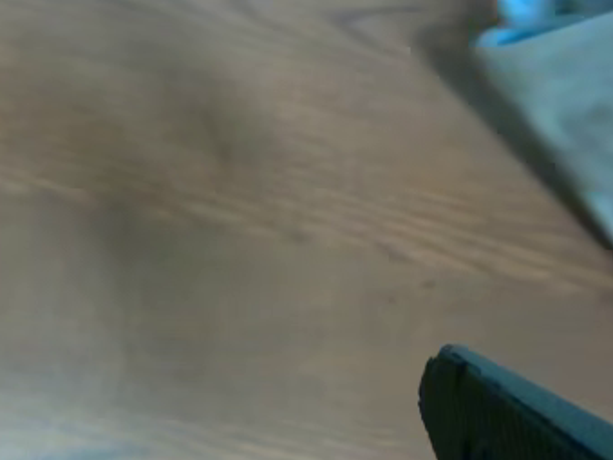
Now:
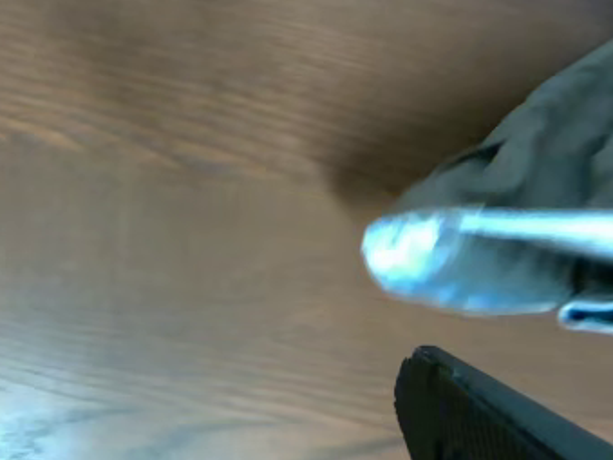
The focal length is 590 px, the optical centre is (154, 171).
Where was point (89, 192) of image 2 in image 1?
[107, 243]
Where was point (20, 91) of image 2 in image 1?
[50, 154]
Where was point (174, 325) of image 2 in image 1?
[183, 369]
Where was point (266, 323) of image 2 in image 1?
[272, 371]
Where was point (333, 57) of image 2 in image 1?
[326, 134]
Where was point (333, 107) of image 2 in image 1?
[328, 176]
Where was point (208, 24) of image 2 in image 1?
[215, 104]
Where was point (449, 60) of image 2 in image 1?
[430, 139]
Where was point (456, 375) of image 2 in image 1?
on the gripper
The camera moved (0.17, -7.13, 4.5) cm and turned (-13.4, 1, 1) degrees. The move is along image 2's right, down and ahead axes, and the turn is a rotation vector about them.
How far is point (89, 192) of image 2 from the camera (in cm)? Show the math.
In image 1: (107, 243)
Lens distortion: small
Without the rotation = (107, 243) rotated by (13.4, -1, -1) degrees = (97, 105)
Shift in y = 105 - 192 = -87 px
Pixels from centre = 105 - 171 = -66 px
Depth = (focal length * move down - pixels from centre * move ahead) / shift = (590 * (-7.13) - (-66) * 4.5) / (-87) = (-4206.7 - (-297)) / (-87) = -3909.7 / (-87) = 44.9 cm
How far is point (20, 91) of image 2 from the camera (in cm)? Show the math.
In image 1: (50, 154)
Lens distortion: small
Without the rotation = (50, 154) rotated by (13.4, -1, -1) degrees = (34, 14)
Shift in y = 14 - 91 = -77 px
Pixels from centre = 14 - 171 = -157 px
Depth = (focal length * move down - pixels from centre * move ahead) / shift = (590 * (-7.13) - (-157) * 4.5) / (-77) = (-4206.7 - (-706.5)) / (-77) = -3500.2 / (-77) = 45.5 cm
